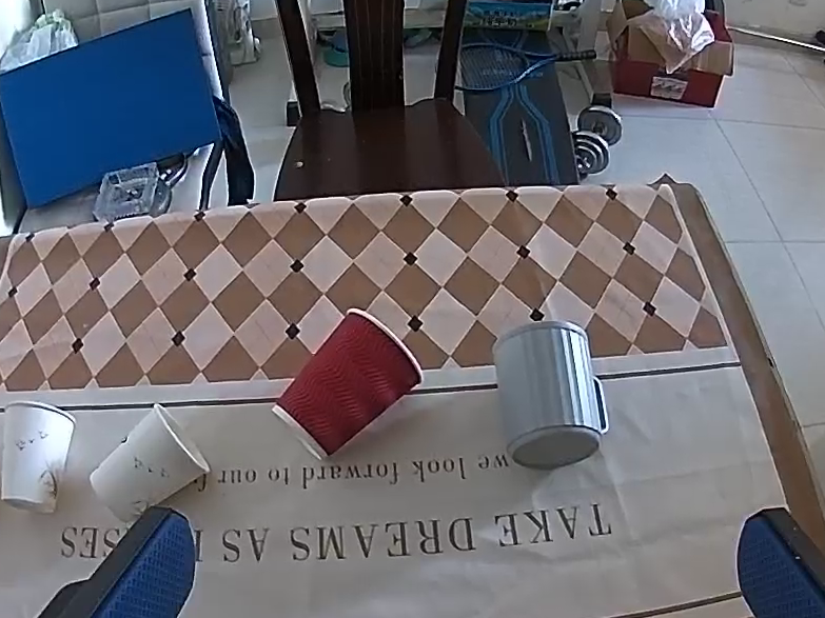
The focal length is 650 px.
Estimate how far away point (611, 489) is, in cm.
55.2
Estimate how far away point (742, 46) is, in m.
2.51
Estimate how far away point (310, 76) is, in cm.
132.8
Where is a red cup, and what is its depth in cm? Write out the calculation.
Pixel: (362, 369)
Edges: (295, 429), (395, 336)
Span in pixels = sqrt((395 - 295)^2 + (429 - 336)^2) = 137 px
Real span ≈ 11.3 cm
Distance = focal length * real span / span in pixels = 650 * 11.3 / 137 = 53.6 cm
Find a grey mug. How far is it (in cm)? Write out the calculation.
Pixel: (544, 369)
Edges: (536, 321), (563, 464)
Span in pixels = sqrt((563 - 536)^2 + (464 - 321)^2) = 146 px
Real span ≈ 12.3 cm
Distance = focal length * real span / span in pixels = 650 * 12.3 / 146 = 54.8 cm
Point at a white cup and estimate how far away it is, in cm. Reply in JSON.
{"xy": [157, 459], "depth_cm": 48.3}
